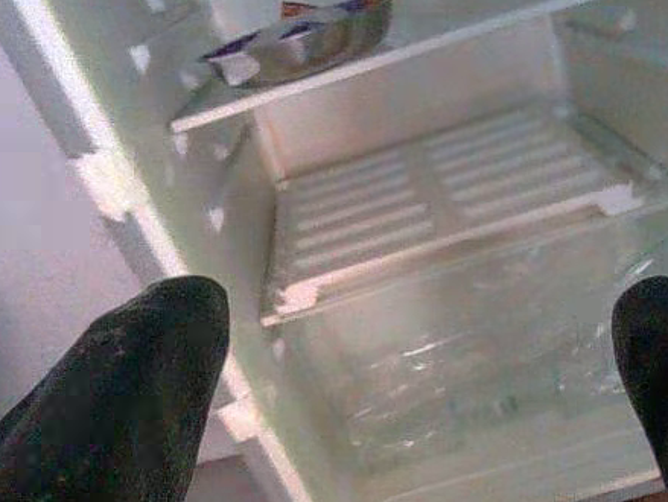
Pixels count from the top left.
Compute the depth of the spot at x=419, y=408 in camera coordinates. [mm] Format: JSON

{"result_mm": 629}

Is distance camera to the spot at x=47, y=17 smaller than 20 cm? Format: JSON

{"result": false}

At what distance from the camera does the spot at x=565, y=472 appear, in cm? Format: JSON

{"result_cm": 56.0}

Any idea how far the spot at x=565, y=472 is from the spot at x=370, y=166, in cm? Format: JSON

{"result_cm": 37.0}

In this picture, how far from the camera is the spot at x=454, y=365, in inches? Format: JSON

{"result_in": 23.6}

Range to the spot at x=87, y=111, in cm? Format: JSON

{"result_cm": 36.9}

